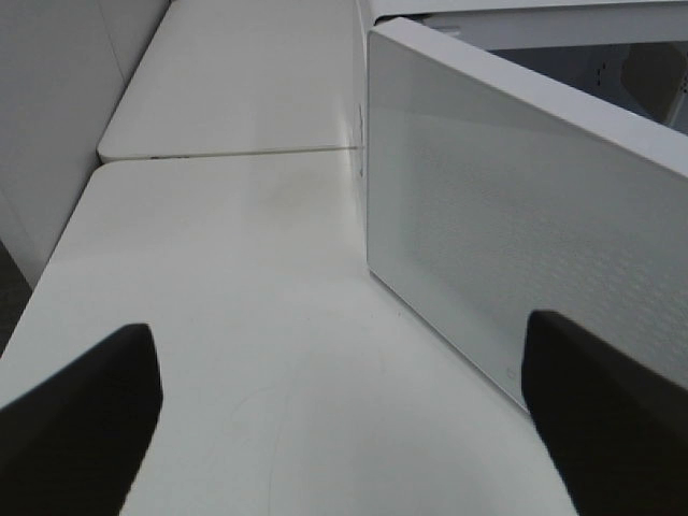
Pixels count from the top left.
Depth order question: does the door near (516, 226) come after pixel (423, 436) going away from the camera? nope
